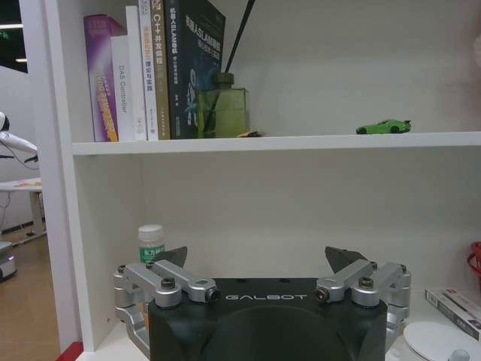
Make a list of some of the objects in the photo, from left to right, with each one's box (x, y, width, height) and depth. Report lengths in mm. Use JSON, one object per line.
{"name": "purple book", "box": [84, 14, 42, 127], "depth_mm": 469}
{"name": "white book", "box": [110, 35, 25, 106], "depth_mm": 468}
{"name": "white book", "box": [126, 6, 21, 135], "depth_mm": 476}
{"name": "white book", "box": [138, 0, 21, 141], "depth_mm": 462}
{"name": "white round container", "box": [138, 224, 27, 39], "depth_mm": 478}
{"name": "brown book", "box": [151, 0, 20, 140], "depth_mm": 469}
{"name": "dark blue book", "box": [165, 0, 60, 139], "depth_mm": 509}
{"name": "green glass bottle", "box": [198, 73, 51, 65], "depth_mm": 523}
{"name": "green toy car", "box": [356, 120, 55, 15], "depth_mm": 457}
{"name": "white round container", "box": [386, 322, 95, 39], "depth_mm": 494}
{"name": "white box", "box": [425, 288, 56, 53], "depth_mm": 529}

